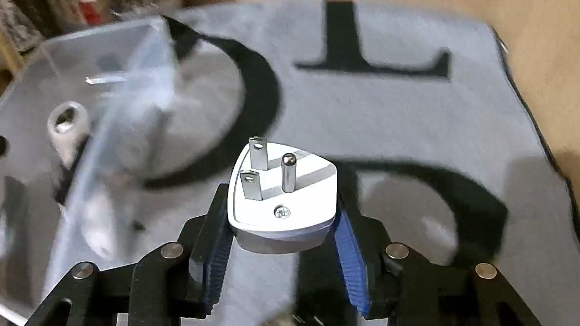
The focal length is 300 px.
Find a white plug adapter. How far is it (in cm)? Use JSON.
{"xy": [285, 210], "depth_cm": 10.0}
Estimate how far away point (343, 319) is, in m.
0.147
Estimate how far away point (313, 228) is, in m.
0.098
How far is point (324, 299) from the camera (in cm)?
15.8
